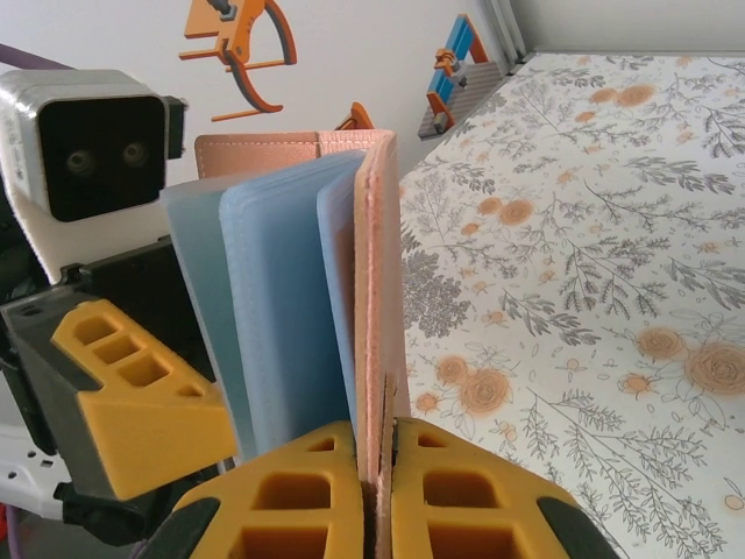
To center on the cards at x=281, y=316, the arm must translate left.
